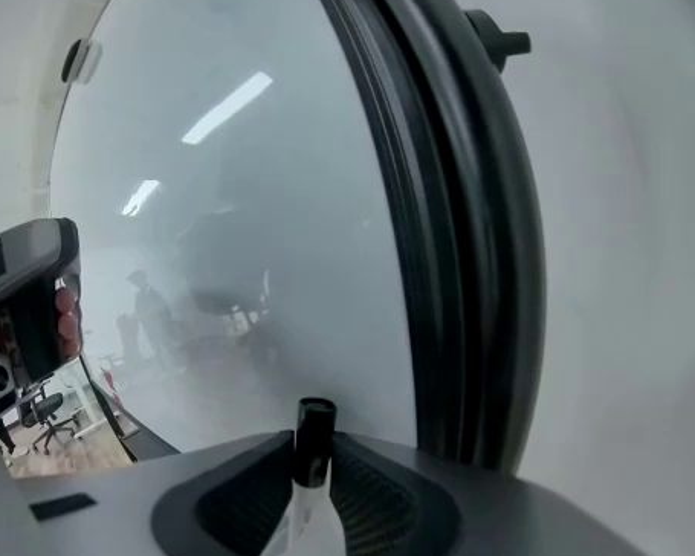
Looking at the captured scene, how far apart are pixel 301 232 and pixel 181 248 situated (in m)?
0.10

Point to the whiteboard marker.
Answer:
[295, 539]

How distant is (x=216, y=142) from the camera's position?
114 mm

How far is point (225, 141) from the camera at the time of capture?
0.363ft

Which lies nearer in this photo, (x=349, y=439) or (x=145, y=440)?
(x=349, y=439)

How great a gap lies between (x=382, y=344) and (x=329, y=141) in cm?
8.7

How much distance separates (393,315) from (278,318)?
58 mm

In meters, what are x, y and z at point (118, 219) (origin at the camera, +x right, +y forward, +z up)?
(-0.242, 0.179, 0.077)

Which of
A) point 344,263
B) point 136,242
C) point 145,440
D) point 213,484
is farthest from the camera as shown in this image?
point 145,440

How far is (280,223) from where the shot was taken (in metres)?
0.10

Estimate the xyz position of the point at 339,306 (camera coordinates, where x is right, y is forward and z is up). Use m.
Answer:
(-0.003, 0.099, -0.012)

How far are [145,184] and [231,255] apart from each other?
0.413ft

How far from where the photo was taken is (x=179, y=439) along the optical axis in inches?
8.27

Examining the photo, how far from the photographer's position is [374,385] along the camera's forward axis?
0.10m

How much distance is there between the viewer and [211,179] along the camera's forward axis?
0.12 meters

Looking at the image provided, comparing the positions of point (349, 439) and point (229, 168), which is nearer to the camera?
point (349, 439)

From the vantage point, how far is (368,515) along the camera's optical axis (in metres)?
0.06

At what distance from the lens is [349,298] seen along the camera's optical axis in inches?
3.80
